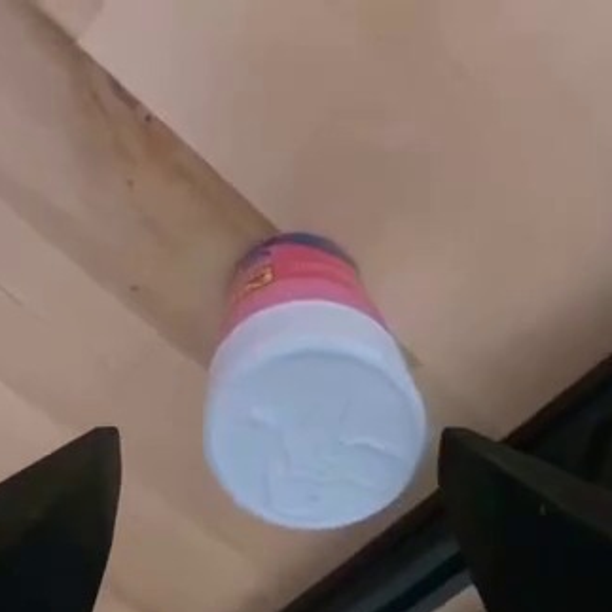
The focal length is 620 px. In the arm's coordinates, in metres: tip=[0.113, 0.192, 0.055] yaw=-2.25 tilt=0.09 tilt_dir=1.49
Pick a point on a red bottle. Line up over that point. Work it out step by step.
Red bottle: at (307, 387)
Where the gripper would land: (285, 449)
Error right in the picture ≈ 0.003 m
Error up in the picture ≈ 0.015 m
Picture right, in the arm's axes = (cos(yaw), sin(yaw)) = (cos(-2.25), sin(-2.25)) = (-0.628, -0.778)
Picture up, in the arm's axes = (-sin(yaw), cos(yaw)) = (0.778, -0.628)
Move = error right × picture right + error up × picture up = 0.003 × (-0.628, -0.778) + 0.015 × (0.778, -0.628) = (0.010, -0.012) m
Target = tip + move = (0.113, 0.192) + (0.010, -0.012) = (0.123, 0.180) m
Length of the move = √(0.010² + (-0.012)²) = 0.016 m
Lined up already (within 0.02 m)? 0.016 < 0.02, so yes
